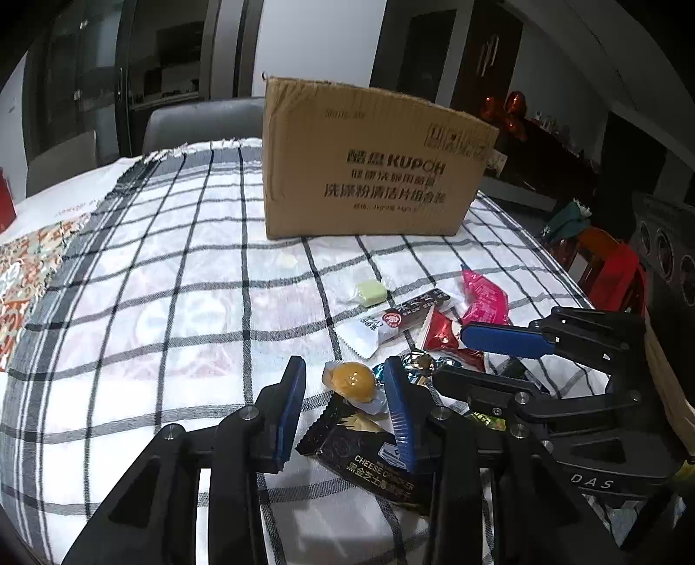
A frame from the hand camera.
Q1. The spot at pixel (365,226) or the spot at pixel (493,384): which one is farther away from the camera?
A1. The spot at pixel (365,226).

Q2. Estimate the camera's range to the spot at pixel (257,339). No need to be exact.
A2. 171 millimeters.

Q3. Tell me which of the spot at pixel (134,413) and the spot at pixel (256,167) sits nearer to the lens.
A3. The spot at pixel (134,413).

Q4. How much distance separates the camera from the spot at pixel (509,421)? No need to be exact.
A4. 87 millimeters.

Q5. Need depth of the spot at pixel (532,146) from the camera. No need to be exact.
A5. 2082 millimeters.

